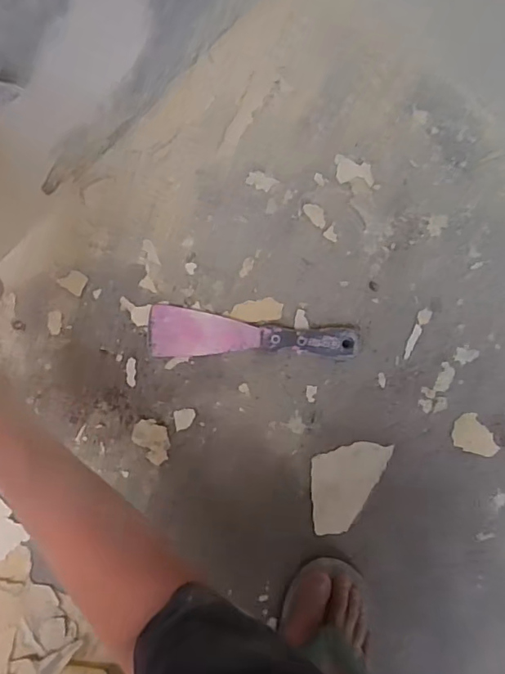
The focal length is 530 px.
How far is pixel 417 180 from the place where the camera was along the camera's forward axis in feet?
1.763

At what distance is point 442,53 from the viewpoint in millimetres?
530

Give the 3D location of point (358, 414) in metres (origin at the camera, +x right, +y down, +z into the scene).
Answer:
(0.107, 0.078, 0.532)

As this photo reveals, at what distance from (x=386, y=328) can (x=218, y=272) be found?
0.179 m

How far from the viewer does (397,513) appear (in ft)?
1.770

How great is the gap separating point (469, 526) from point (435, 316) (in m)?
0.220

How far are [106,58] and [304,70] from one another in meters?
0.242

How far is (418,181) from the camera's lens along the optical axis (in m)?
0.537

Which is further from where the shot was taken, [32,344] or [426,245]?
[426,245]

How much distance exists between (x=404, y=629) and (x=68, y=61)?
0.568 metres

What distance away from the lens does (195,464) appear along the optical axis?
50.8 cm

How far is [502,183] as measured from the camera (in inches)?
21.62

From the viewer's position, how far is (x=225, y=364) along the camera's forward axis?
51.2 cm

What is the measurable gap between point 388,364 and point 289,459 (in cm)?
13.9

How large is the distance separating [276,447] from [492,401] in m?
0.232

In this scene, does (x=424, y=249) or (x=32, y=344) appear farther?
(x=424, y=249)

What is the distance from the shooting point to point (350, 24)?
0.527 metres

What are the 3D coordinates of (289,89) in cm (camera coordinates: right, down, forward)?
(3.7, -24.5, 52.1)

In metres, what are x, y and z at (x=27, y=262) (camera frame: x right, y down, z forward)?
(-0.206, -0.068, 0.482)

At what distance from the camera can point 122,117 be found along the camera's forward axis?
449 mm
